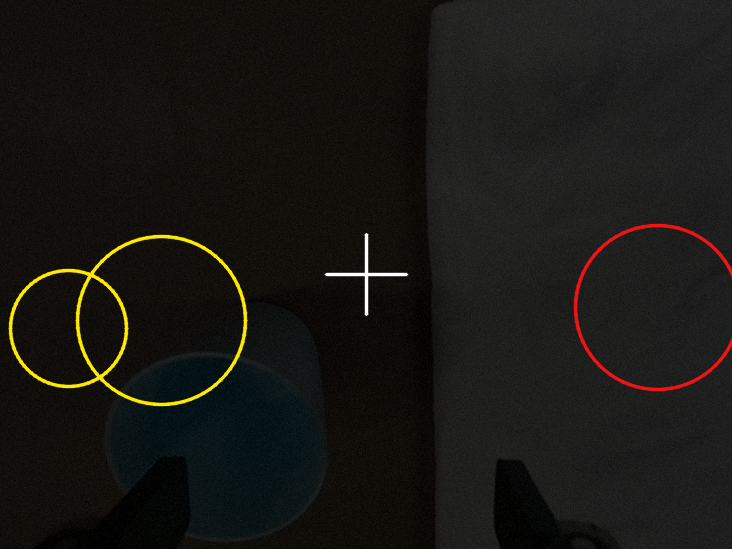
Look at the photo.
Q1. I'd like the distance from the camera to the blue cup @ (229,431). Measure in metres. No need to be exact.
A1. The blue cup @ (229,431) sits about 0.24 m away.

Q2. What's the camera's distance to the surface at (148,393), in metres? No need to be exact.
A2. Estimated at 0.20 m.

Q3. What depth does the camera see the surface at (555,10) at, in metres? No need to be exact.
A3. Roughly 0.21 m.

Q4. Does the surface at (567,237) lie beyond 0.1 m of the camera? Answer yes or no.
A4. yes

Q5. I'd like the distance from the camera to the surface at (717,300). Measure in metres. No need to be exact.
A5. Close to 0.24 m.

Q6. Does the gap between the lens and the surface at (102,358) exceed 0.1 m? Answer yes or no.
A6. yes

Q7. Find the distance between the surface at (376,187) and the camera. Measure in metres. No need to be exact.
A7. 0.24 m, roughly.

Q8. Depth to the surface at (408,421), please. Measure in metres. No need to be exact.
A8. 0.27 m from the camera.

